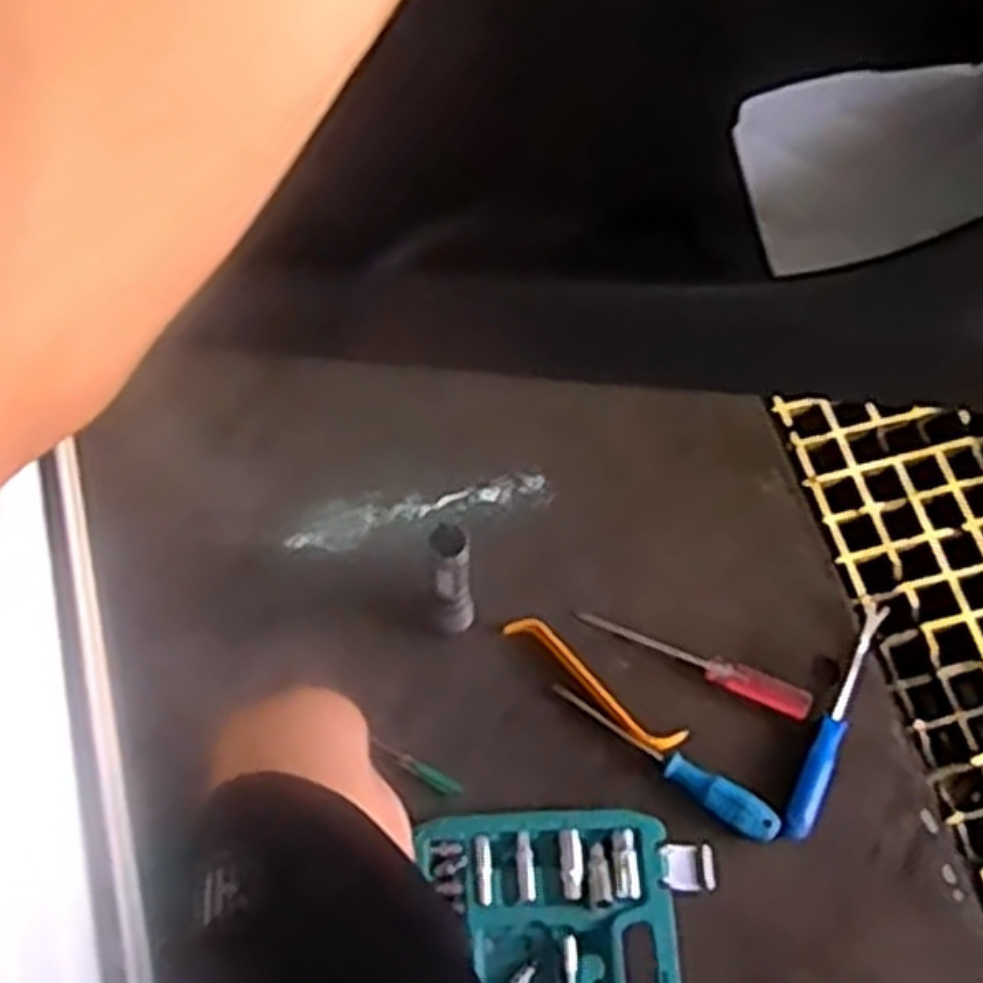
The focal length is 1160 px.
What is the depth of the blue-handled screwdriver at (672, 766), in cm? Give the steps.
Edges: (555, 689), (777, 837)
Actual size across the view ≈ 21.2 cm
Apparent size = √((777 - 555)² + (837 - 689)²) = 267 px
Depth = focal length · actual size / apparent size = 1160 · 21.2 / 267 = 92.1 cm
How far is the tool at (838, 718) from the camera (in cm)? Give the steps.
Edges: (884, 598), (791, 842)
Actual size across the view ≈ 21.0 cm
Apparent size = √((884 - 791)² + (842 - 598)²) = 261 px
Depth = focal length · actual size / apparent size = 1160 · 21.0 / 261 = 93.3 cm
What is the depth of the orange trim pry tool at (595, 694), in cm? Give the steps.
Edges: (510, 622), (676, 750)
Actual size across the view ≈ 17.2 cm
Apparent size = √((676 - 510)² + (750 - 622)²) = 210 px
Depth = focal length · actual size / apparent size = 1160 · 17.2 / 210 = 95.0 cm
